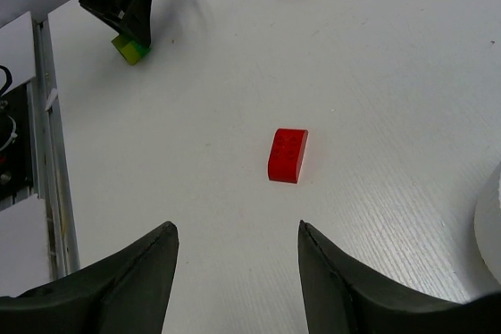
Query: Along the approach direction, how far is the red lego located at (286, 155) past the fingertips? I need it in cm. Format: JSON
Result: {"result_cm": 18}
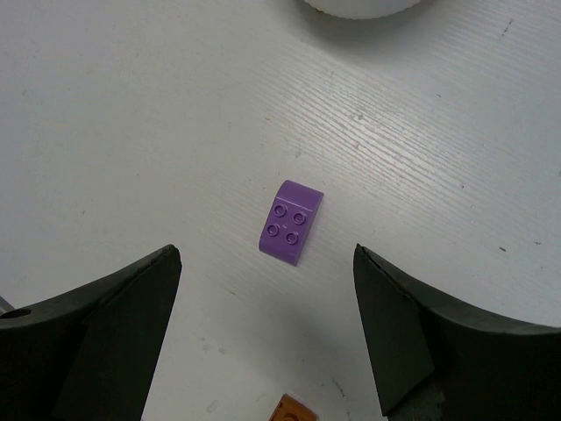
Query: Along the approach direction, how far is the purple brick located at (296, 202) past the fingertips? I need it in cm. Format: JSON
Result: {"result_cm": 9}
